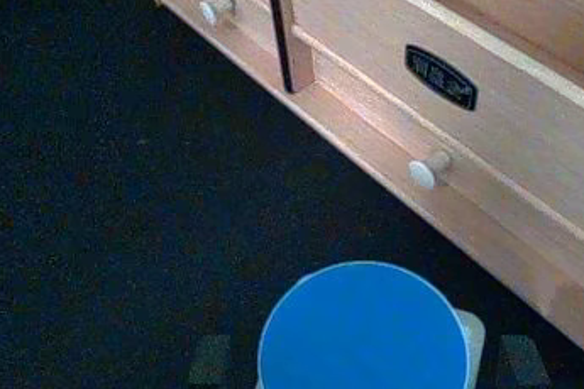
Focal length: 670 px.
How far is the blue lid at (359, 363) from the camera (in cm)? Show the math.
Actual size ≈ 5.2 cm
Edges: (259, 363), (468, 363)
Size in pixels = 468 - 259 = 209 px
Distance = focal length · actual size / size in pixels = 670 · 5.2 / 209 = 16.7 cm
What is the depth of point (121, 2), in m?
0.362
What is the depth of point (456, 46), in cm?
19.9
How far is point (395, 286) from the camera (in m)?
0.180
